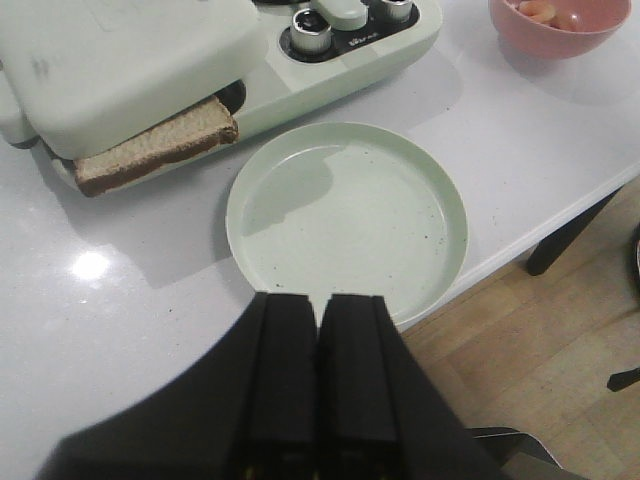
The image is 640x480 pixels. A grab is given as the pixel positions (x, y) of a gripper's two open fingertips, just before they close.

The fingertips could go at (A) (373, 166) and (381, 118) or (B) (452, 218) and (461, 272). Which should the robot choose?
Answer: A

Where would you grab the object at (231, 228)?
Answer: [[351, 158], [371, 118]]

